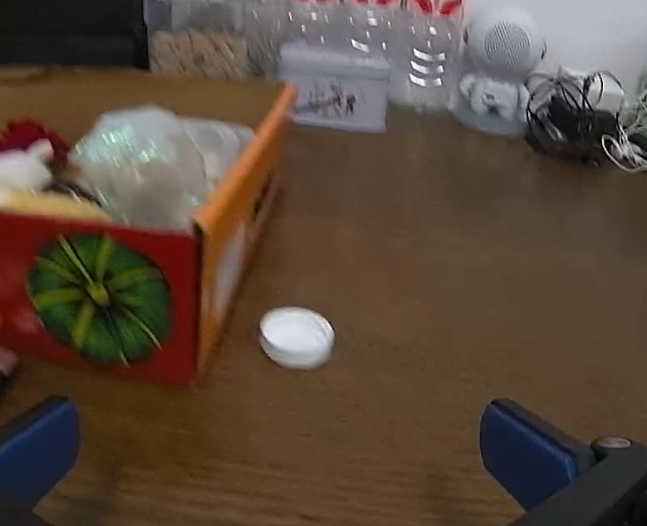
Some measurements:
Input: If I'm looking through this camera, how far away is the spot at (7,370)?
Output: Estimated at 0.216 m.
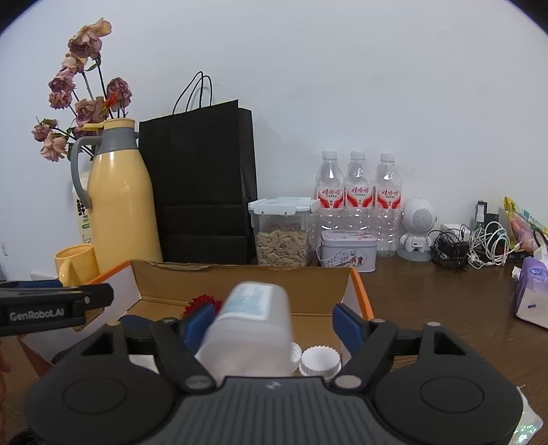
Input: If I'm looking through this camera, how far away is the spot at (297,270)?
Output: Estimated at 0.307 m.
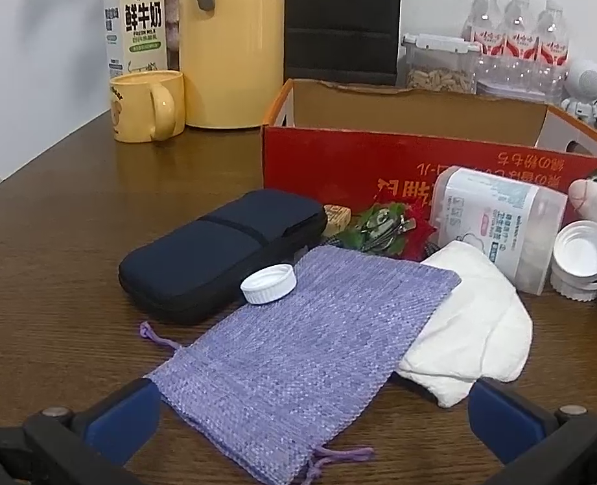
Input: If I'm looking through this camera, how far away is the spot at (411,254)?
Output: Estimated at 0.273 m.
